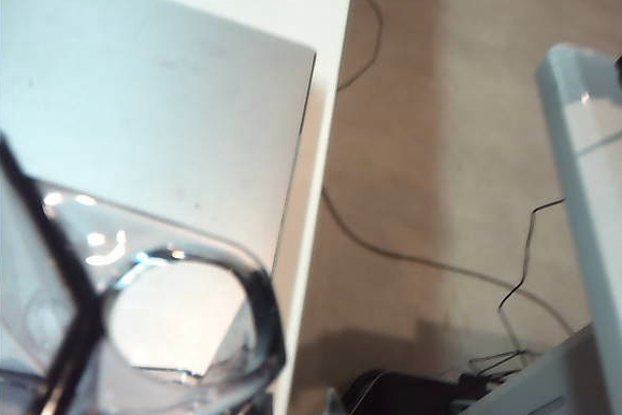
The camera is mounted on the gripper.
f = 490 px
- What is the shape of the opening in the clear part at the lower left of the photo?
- Rounded, roughly oval.
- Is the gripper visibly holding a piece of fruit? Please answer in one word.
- No.
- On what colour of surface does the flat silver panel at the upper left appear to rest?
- A white surface.
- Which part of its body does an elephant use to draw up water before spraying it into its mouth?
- An elephant uses its trunk to draw up water.
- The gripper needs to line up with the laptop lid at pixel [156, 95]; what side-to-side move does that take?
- Left: 7.7 cm.
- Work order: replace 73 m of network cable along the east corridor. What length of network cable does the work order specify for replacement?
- The work order specifies 73 m of network cable.
